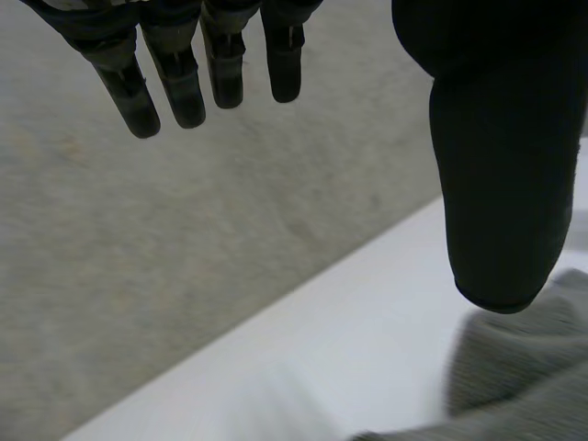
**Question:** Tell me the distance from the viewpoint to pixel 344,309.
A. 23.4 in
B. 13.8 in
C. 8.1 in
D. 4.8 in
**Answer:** A.

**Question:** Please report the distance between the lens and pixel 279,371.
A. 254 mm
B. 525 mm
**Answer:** B.

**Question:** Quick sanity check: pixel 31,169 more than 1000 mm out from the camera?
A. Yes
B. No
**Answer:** B.

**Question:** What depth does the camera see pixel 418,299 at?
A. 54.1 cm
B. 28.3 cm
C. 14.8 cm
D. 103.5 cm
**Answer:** A.

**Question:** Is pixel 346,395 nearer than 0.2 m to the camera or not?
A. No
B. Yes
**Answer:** A.

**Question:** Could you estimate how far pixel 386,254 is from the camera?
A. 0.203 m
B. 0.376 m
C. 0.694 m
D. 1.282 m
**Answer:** C.

